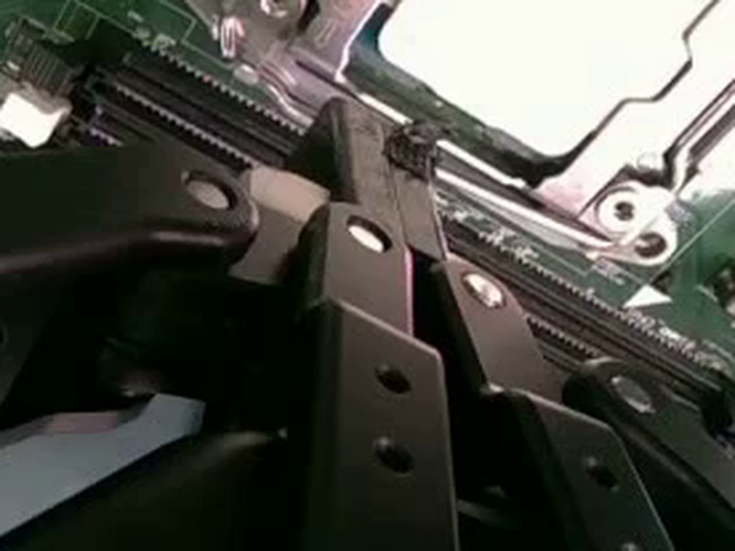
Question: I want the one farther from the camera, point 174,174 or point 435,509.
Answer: In terms of distance to the camera, between point 174,174 and point 435,509 the larger belongs to point 174,174.

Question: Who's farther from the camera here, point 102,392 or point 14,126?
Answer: For point 102,392 versus point 14,126, the deeper object is point 14,126.

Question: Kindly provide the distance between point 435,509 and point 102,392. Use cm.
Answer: The Euclidean distance from point 435,509 to point 102,392 measures 4.0 cm.

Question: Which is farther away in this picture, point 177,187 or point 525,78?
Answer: Looking at point 177,187 and point 525,78, the one further back is point 525,78.

